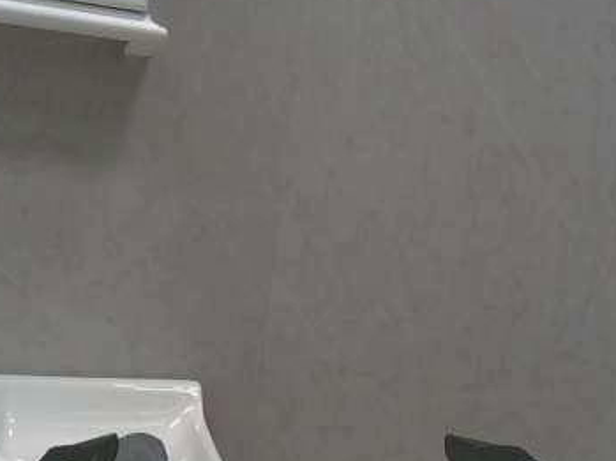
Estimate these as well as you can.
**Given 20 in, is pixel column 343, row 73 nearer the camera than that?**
no

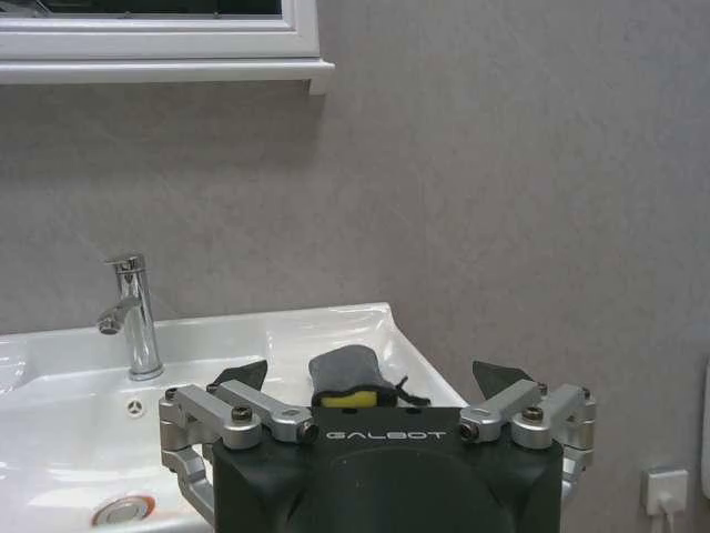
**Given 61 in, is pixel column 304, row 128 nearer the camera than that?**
yes

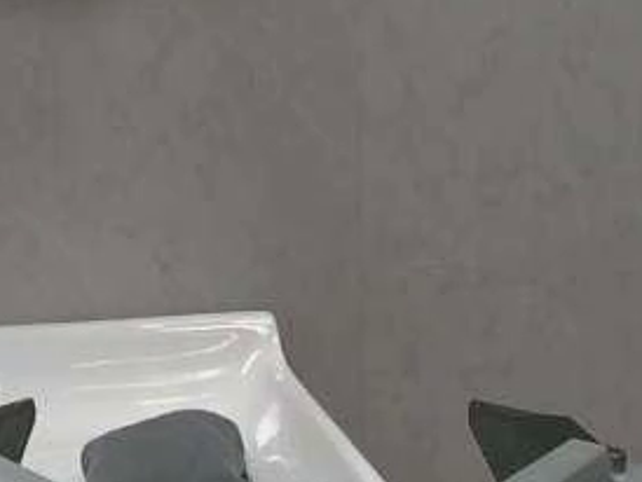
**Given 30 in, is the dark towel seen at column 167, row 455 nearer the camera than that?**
yes

